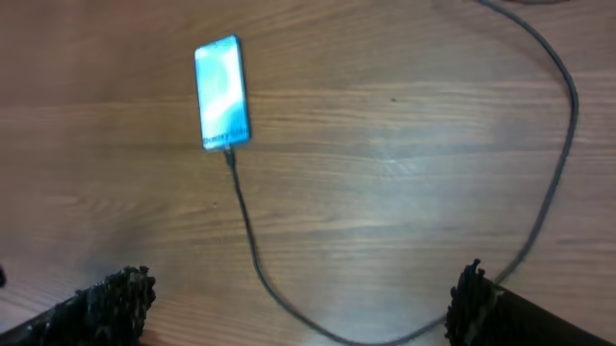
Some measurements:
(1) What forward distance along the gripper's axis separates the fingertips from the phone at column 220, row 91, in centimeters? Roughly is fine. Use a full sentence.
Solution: The axial distance from the jaws to the phone at column 220, row 91 is 38 cm.
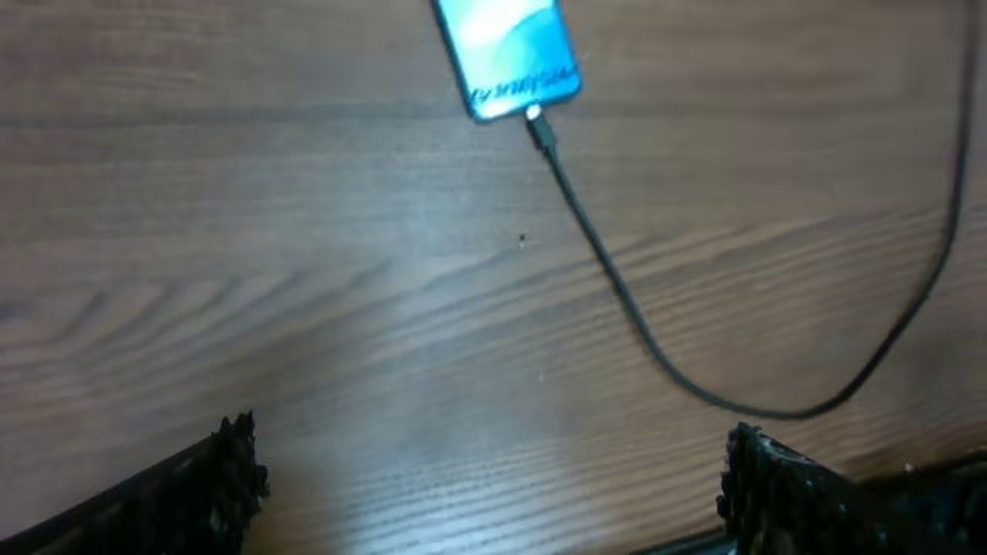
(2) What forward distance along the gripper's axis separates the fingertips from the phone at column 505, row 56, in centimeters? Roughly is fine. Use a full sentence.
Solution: The axial distance from the jaws to the phone at column 505, row 56 is 26 cm.
